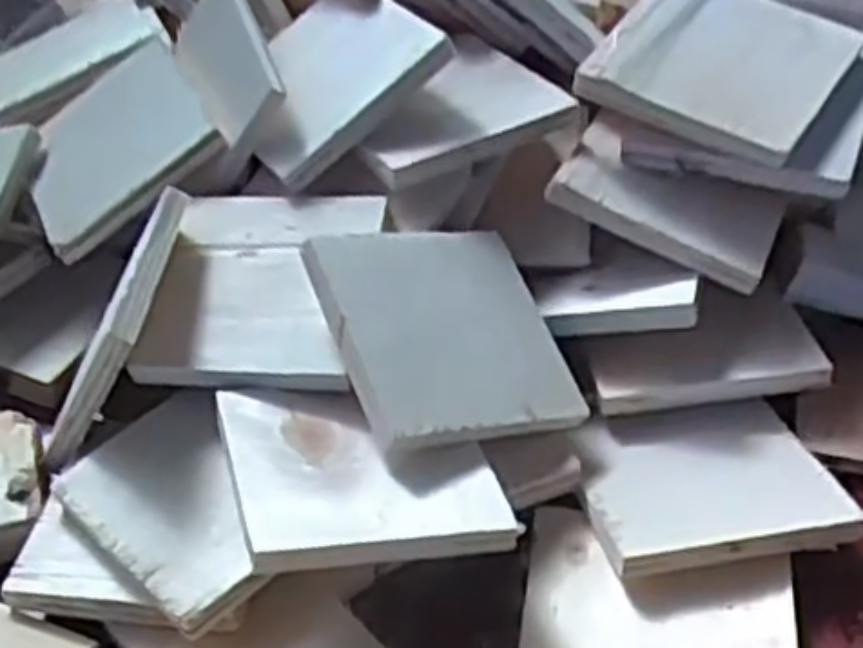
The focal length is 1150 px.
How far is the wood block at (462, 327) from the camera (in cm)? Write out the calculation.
Edge pixels: (303, 247), (587, 416)
True span ≈ 12.5 cm
Span in pixels = √((587 − 303)² + (416 − 247)²) = 330 px
Distance from the camera = focal length × true span / span in pixels = 1150 × 12.5 / 330 = 43.6 cm
